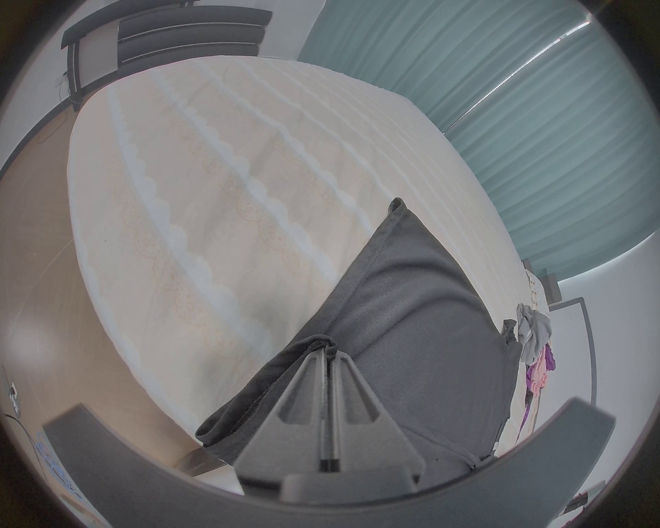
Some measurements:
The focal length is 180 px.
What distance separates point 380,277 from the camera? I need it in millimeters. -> 167 millimetres
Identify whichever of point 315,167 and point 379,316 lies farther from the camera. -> point 315,167
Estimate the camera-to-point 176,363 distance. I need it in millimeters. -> 80 millimetres
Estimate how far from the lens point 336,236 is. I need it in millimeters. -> 165 millimetres
